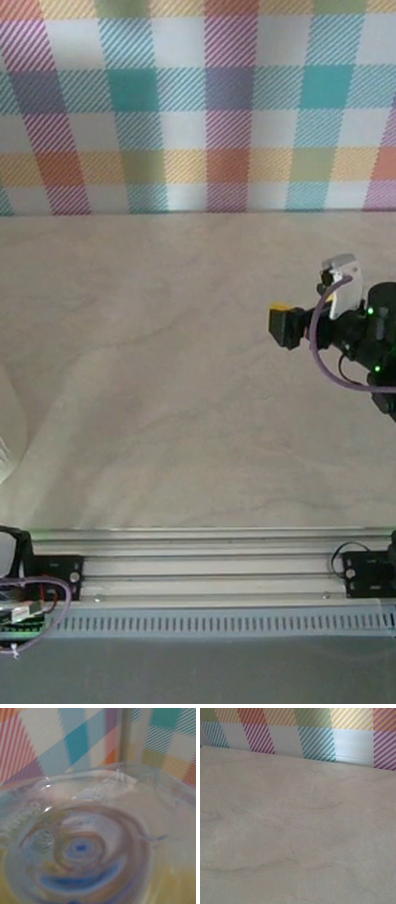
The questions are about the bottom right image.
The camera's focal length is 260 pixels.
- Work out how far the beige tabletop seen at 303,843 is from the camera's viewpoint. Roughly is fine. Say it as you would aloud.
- four hundred thirty millimetres
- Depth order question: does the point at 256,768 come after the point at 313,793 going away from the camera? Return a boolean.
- true
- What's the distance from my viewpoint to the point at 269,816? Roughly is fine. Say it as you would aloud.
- four hundred ninety-eight millimetres
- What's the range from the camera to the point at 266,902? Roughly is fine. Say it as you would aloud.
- three hundred sixty millimetres
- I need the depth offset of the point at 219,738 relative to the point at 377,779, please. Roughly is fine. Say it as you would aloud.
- two hundred sixty-two millimetres
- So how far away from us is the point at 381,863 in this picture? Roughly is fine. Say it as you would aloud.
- three hundred sixty-nine millimetres
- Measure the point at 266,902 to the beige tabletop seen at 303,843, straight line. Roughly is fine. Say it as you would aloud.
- one hundred sixteen millimetres
